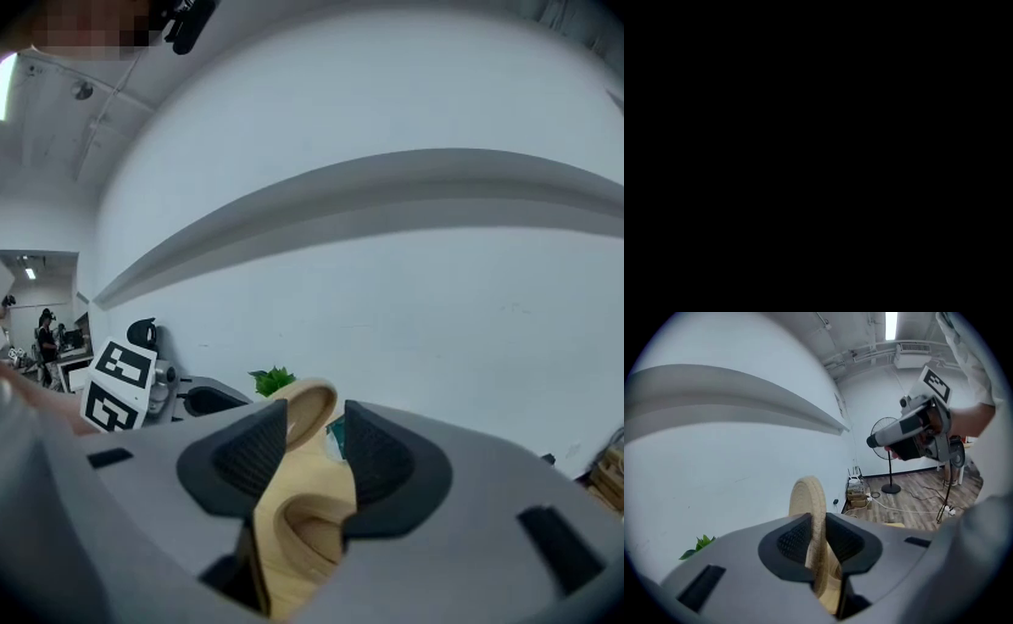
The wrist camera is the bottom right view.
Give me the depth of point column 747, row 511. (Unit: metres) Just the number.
0.340
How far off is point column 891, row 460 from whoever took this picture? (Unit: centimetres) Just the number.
209.7
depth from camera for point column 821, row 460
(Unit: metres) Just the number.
1.028
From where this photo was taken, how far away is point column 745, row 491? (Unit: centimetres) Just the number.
35.2
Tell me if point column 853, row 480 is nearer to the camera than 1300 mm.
No.
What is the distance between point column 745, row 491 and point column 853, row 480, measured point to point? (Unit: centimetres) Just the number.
176.4
